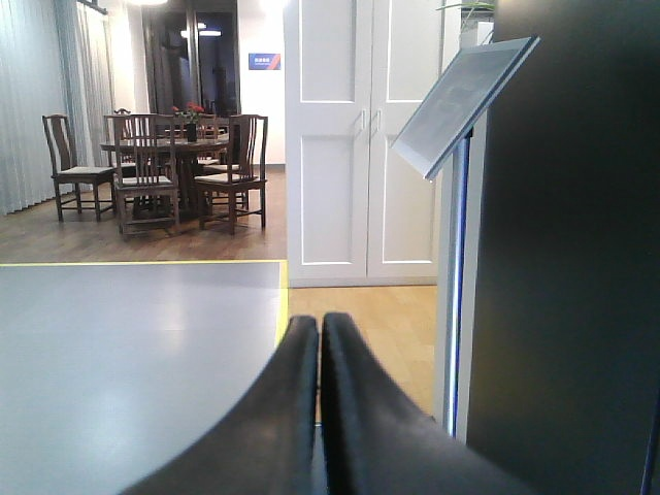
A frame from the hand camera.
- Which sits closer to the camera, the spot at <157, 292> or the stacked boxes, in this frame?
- I can't tell, because I don't see any stacked boxes.
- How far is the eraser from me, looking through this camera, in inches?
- The camera can't see the eraser from here.
- From this vantage point, how far off is the slanted board, in inches?
- Depth: 27.6 in.
- Which has the larger distance to the camera, the spot at <513, 380> or the spot at <392, 441>?
- That would be the spot at <513, 380>.
- At which pixel can you see a tape measure, and how far away, in inches?
- This image doesn't seem to have a tape measure in it.
- What is the depth value of the spot at <312, 223>, in inches?
- It's roughly 115.0 in from the lens.
